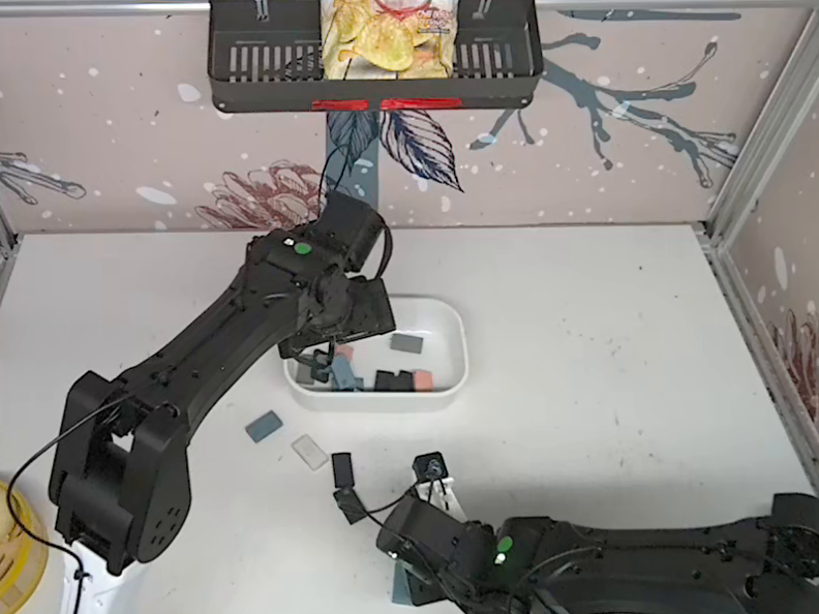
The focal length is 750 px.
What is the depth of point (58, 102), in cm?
109.5
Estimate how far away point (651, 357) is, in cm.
107.4
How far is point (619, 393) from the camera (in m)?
1.06
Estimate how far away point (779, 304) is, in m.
1.13
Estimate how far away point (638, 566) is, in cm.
53.2
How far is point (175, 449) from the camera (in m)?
0.52
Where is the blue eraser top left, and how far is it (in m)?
(265, 424), 0.999 m
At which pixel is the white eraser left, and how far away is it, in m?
(304, 446), 0.978 m
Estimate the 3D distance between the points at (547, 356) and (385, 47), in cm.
48.7
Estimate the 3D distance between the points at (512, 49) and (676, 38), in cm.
27.0
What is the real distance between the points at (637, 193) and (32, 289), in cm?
98.9
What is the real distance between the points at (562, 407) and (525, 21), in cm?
50.5
